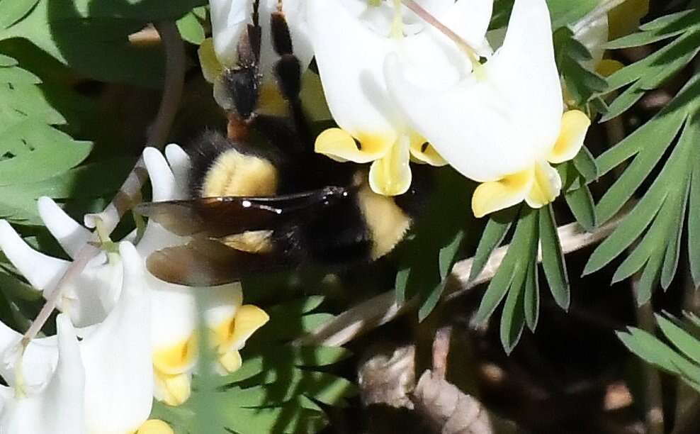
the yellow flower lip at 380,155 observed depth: 5 inches
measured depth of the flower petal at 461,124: 5 inches
